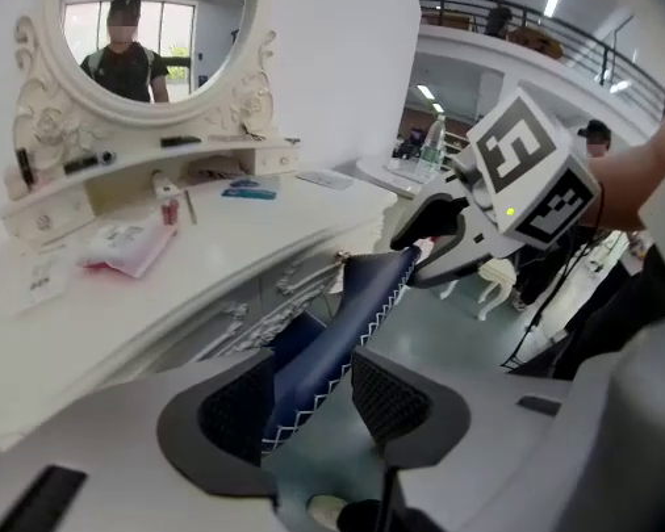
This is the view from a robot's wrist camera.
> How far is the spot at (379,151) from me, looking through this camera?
1322 mm
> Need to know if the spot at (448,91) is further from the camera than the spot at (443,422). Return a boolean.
true
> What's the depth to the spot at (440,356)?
1052 mm
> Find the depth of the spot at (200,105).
325 mm
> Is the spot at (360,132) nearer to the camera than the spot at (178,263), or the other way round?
the spot at (178,263)
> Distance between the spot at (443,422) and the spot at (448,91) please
5686 mm
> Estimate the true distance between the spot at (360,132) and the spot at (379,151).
375 mm
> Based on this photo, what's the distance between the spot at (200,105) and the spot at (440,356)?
1504 mm
